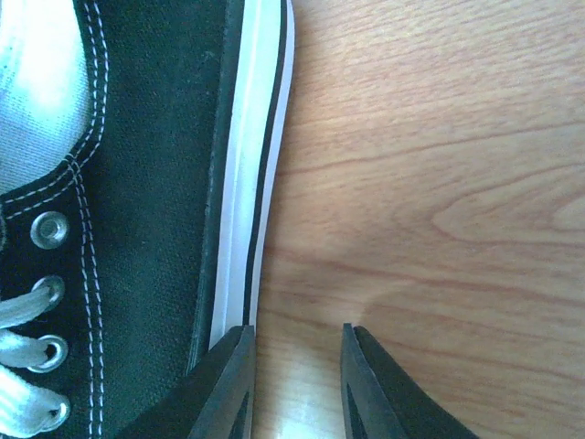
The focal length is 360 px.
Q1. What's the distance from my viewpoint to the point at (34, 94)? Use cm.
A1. 14.9 centimetres or so.

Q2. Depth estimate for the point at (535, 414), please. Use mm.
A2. The point at (535, 414) sits about 80 millimetres away.

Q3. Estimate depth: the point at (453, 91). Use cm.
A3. About 9.5 centimetres.

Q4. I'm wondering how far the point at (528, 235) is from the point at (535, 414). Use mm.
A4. It's about 40 millimetres.

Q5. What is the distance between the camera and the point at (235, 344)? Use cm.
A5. I'd estimate 7.9 centimetres.

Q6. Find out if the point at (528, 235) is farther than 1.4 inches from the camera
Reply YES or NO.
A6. YES.

